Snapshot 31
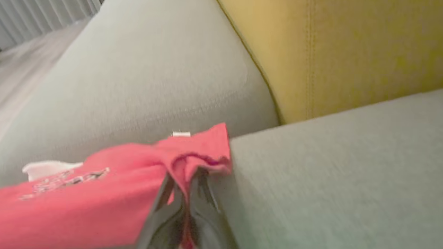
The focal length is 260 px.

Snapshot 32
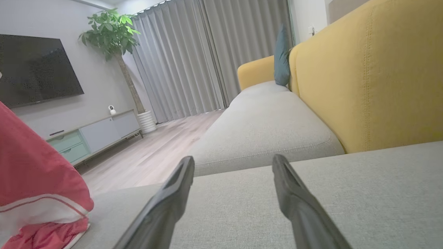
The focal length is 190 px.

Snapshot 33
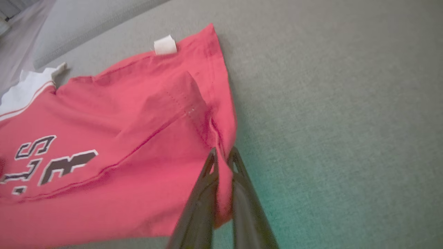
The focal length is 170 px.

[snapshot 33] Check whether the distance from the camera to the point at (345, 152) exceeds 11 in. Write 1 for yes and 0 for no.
0
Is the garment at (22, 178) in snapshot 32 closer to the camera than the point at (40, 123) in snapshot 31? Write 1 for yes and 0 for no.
1
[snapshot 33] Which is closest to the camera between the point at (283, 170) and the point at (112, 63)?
the point at (283, 170)
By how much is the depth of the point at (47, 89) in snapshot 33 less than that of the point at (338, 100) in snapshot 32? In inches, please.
13.0 in
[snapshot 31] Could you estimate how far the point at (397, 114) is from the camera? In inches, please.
10.8 in
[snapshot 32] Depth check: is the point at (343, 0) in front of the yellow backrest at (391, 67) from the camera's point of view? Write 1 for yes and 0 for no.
0
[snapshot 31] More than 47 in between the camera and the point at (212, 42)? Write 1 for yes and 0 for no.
0
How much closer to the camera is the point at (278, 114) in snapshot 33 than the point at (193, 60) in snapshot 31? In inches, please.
13.5 in
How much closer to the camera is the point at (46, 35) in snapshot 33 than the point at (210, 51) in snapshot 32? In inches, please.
127.1 in
